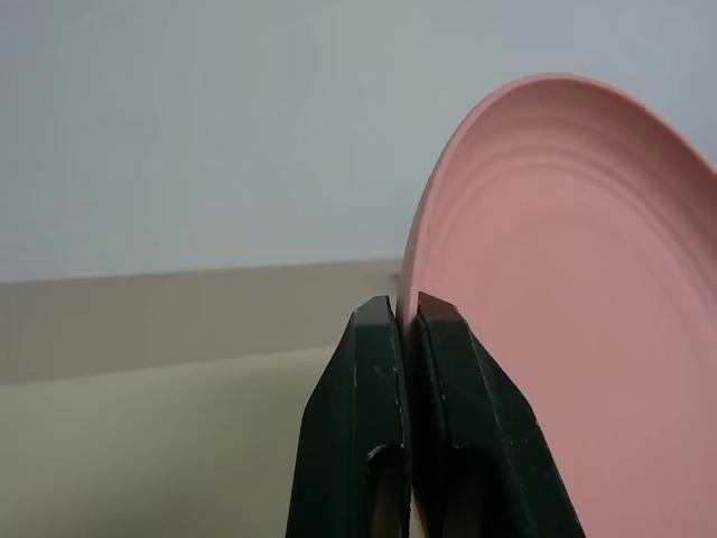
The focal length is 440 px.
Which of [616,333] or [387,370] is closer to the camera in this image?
[387,370]

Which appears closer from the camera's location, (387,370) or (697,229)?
(387,370)

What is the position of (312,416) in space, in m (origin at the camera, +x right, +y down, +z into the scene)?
(-0.007, 0.021, 0.065)

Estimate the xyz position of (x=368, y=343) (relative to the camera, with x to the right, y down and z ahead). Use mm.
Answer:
(1, 12, 73)

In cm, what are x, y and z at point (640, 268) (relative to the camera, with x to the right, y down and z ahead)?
(11.5, -0.1, 17.9)

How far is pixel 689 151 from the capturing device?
179 millimetres

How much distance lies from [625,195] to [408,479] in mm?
171

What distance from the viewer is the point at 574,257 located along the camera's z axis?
0.530 ft

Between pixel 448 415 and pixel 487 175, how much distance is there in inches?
4.03

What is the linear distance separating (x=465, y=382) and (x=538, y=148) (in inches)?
4.85

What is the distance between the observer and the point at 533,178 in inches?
6.34

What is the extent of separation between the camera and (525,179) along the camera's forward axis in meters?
0.159

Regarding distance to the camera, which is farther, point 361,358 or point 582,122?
point 582,122

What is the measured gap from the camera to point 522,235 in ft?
0.498

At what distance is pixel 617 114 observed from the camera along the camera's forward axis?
171 mm

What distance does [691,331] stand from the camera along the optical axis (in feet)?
0.600

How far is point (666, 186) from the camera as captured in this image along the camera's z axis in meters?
0.186

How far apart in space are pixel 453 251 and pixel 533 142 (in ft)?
0.201

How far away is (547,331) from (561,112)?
81mm

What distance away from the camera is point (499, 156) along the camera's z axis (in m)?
0.149

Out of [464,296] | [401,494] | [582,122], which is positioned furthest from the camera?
[582,122]

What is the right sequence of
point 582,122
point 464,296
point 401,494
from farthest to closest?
point 582,122 → point 464,296 → point 401,494
